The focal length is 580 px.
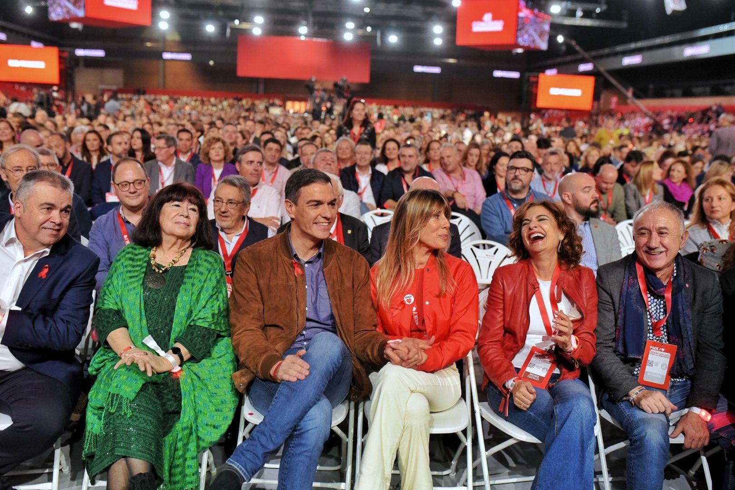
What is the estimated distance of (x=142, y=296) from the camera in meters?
2.64

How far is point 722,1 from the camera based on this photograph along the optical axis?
1997 centimetres

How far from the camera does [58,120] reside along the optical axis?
12.1 m

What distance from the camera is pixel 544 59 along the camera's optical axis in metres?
32.5

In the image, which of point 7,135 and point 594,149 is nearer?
point 7,135

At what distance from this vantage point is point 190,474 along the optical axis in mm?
2406

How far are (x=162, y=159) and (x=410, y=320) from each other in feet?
14.3

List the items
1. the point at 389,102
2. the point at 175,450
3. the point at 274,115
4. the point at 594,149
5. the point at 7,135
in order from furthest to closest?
the point at 389,102 → the point at 274,115 → the point at 594,149 → the point at 7,135 → the point at 175,450

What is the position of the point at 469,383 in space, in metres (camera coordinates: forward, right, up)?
(2.88, 0.51, -0.69)

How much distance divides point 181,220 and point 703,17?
79.2 feet

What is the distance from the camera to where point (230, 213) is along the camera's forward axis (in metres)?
3.53

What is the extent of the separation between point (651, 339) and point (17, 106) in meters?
14.3

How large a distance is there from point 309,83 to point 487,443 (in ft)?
53.4

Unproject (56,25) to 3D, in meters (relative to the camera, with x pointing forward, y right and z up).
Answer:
(31.61, -17.01, 11.98)

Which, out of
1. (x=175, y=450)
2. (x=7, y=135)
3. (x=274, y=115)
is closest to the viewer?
(x=175, y=450)

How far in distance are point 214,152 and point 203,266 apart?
3887mm

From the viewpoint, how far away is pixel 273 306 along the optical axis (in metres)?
2.71

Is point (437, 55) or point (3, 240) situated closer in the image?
point (3, 240)

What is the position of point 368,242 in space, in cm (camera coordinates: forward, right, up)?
(379, 0, 2)

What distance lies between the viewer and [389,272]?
285 cm

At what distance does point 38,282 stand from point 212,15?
3051 cm

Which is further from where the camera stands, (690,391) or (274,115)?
(274,115)

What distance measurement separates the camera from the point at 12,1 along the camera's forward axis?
26.9 metres
